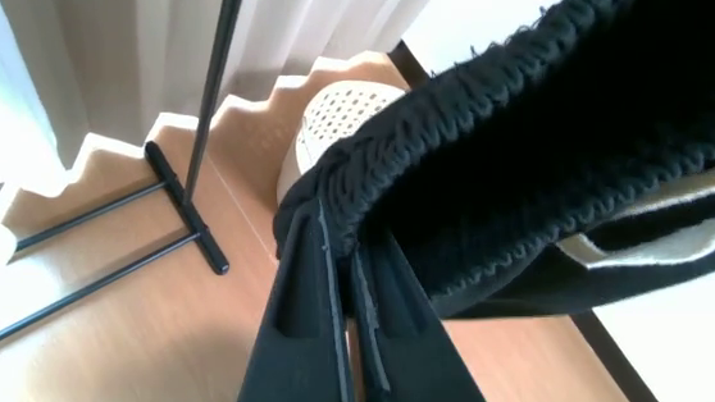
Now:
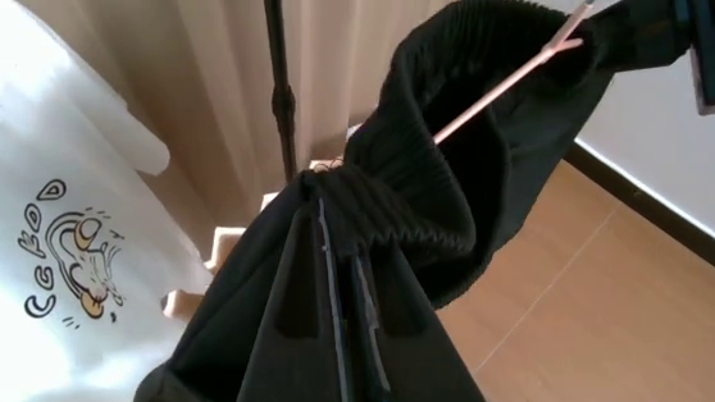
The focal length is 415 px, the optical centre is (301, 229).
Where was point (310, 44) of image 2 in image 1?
out of view
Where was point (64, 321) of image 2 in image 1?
out of view
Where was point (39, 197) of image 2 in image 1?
out of view
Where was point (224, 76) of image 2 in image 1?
out of view
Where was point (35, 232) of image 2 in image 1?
out of view
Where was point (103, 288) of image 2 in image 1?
out of view
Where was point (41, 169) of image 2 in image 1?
out of view
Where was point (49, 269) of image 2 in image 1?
out of view
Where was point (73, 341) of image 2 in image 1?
out of view
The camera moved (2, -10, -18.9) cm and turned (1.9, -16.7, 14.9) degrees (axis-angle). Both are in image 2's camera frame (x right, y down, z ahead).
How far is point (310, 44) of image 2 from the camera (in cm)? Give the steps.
In image 1: out of view, so can't triangulate
Depth by eye: about 86.9 cm
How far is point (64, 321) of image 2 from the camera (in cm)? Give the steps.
In image 1: out of view, so can't triangulate
Depth by eye: about 49.9 cm
